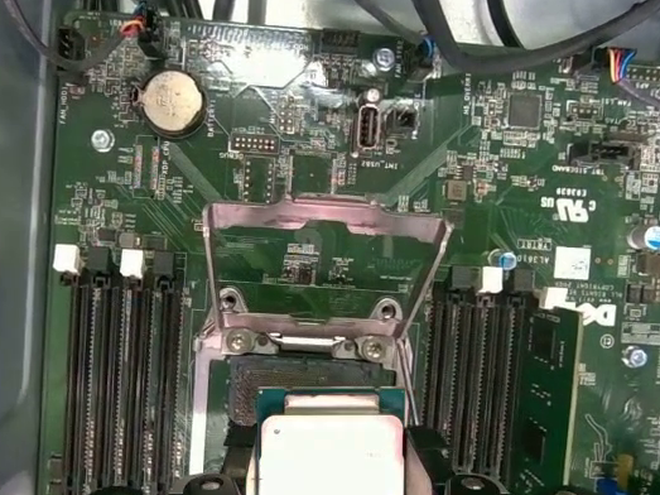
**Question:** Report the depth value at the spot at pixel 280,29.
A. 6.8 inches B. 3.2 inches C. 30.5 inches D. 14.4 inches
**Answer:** A.

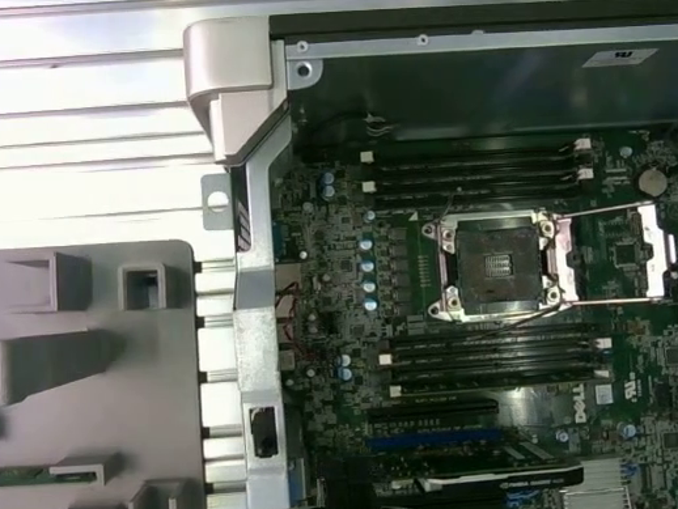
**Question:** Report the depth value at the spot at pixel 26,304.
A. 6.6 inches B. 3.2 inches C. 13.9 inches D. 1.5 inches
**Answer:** C.

